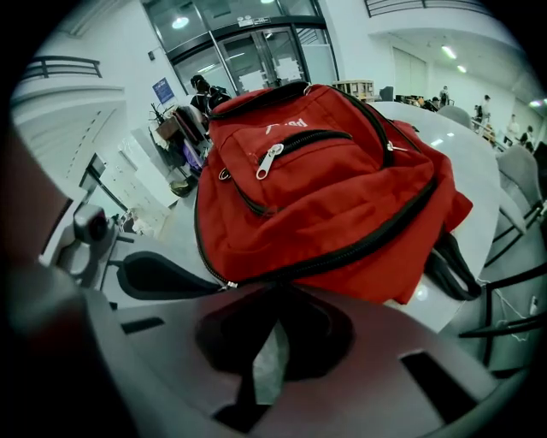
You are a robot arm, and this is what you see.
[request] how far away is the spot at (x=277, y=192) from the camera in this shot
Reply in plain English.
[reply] As far as I can tell, the spot at (x=277, y=192) is 125 millimetres from the camera.
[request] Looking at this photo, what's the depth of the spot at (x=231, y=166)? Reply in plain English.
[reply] From the lens, the spot at (x=231, y=166) is about 165 millimetres away.
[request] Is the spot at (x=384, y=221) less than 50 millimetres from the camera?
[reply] no
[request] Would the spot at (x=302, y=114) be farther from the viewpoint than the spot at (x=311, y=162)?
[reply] yes
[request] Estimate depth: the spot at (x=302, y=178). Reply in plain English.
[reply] From where the picture was taken, the spot at (x=302, y=178) is about 121 millimetres away.
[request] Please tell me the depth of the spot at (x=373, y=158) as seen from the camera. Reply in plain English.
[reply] The distance between the lens and the spot at (x=373, y=158) is 134 millimetres.
